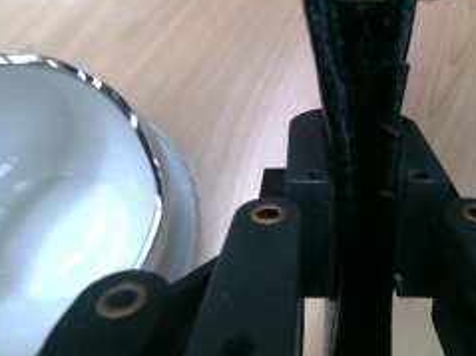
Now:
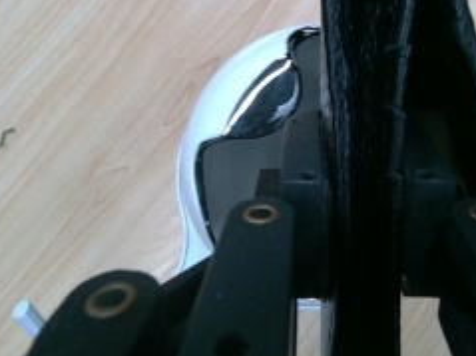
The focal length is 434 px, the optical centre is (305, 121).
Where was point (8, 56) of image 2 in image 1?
out of view
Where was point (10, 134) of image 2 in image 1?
out of view
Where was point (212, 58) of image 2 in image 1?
out of view
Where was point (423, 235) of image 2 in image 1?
on the gripper
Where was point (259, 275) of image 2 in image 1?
on the gripper
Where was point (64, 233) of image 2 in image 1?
out of view
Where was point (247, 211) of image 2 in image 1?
on the gripper
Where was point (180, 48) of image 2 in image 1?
out of view
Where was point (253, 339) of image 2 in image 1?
on the gripper
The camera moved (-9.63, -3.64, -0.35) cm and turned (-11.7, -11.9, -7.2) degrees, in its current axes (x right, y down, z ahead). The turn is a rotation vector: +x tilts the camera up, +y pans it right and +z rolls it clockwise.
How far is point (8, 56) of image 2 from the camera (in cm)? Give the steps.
Match in image 1: out of view, so can't triangulate
Depth ≈ 32.5 cm
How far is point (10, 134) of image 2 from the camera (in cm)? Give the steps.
Match in image 1: out of view, so can't triangulate
Depth ≈ 31.0 cm
